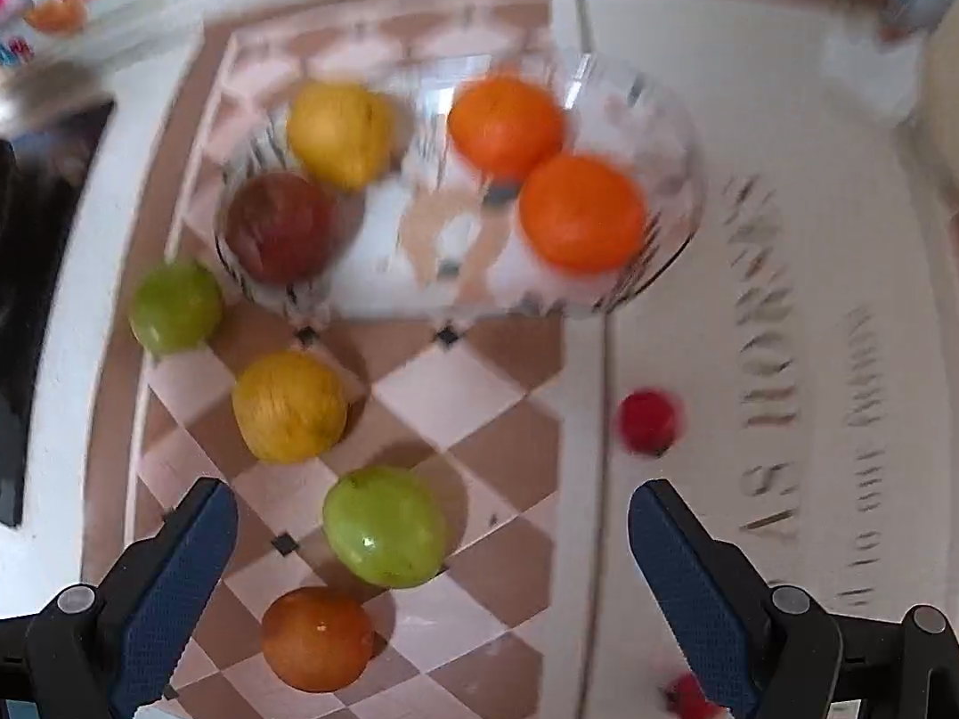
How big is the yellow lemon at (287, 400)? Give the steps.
Real size ≈ 5.4 cm
Endpoints: (273, 354), (305, 459)
Apparent size = √((305 − 273)² + (459 − 354)²) = 110 px
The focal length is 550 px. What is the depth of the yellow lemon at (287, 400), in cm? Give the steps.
Distance from the camera = focal length × real size / apparent size = 550 × 5.4 / 110 = 27.0 cm
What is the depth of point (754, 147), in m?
0.28
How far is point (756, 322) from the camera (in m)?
0.25
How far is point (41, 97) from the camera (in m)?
0.49
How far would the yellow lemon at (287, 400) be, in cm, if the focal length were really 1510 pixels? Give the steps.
Distance from the camera = focal length × real size / apparent size = 1510 × 5.4 / 110 = 74.1 cm
